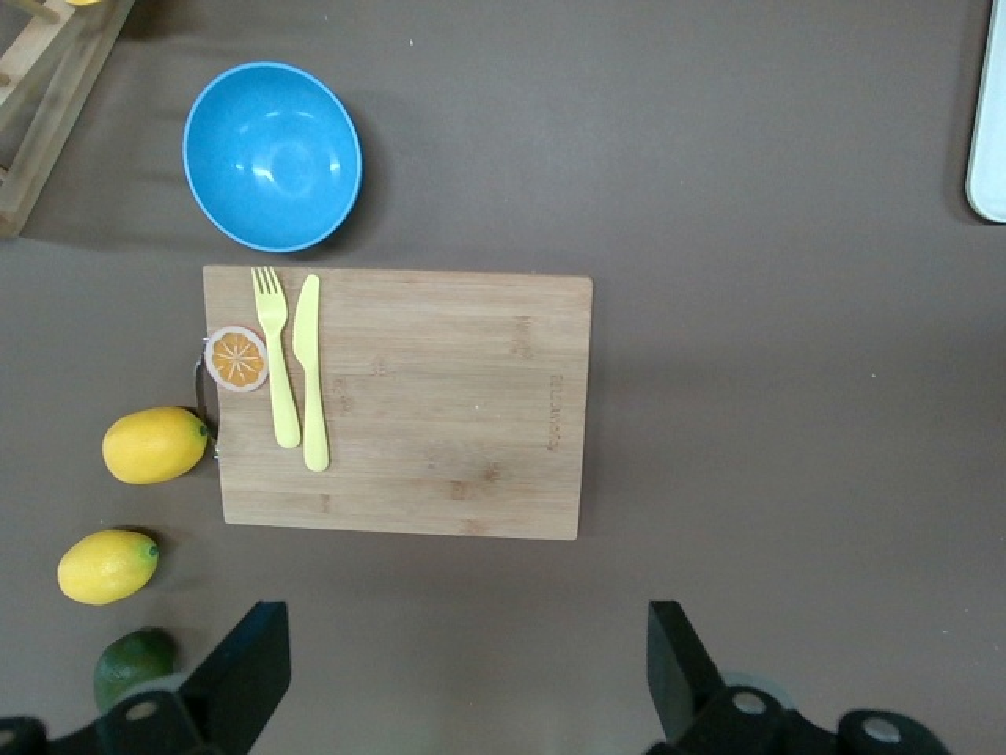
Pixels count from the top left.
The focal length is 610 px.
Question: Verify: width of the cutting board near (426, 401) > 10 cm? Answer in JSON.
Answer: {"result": true}

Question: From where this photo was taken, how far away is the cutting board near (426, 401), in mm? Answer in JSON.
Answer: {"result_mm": 539}

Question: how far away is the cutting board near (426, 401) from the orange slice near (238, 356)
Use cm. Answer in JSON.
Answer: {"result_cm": 17.0}

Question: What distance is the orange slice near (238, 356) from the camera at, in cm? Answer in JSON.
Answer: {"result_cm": 53.1}

